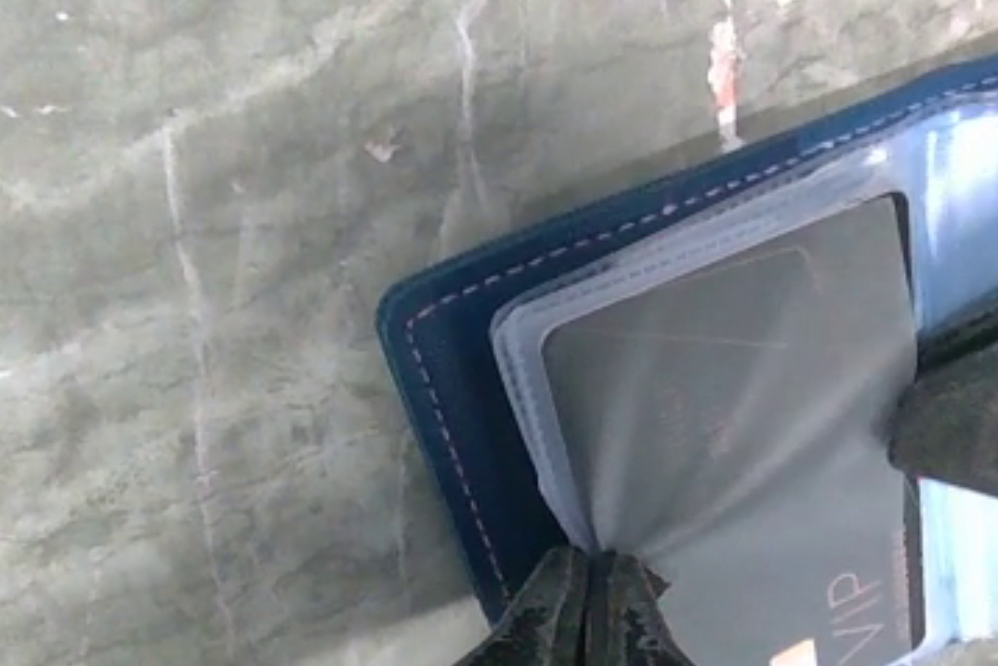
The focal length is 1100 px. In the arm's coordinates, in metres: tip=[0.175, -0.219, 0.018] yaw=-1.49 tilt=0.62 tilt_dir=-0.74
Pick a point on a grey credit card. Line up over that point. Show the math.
Grey credit card: at (765, 419)
Spot straight below the gripper: (613, 541)
Offset right in the image ≈ 0.017 m
Offset up in the image ≈ 0.022 m
Image right, in the arm's axes = (cos(yaw), sin(yaw)) = (cos(-1.49), sin(-1.49)) = (0.081, -0.997)
Image up, in the arm's axes = (-sin(yaw), cos(yaw)) = (0.997, 0.081)
Move = offset right × image right + offset up × image up = 0.017 × (0.081, -0.997) + 0.022 × (0.997, 0.081) = (0.023, -0.015) m
Goal = tip + move = (0.175, -0.219) + (0.023, -0.015) = (0.198, -0.234) m
Distance to move = √(0.023² + (-0.015)²) = 0.027 m
Lined up to begin with (within 0.02 m)? 0.027 ≥ 0.02, so no
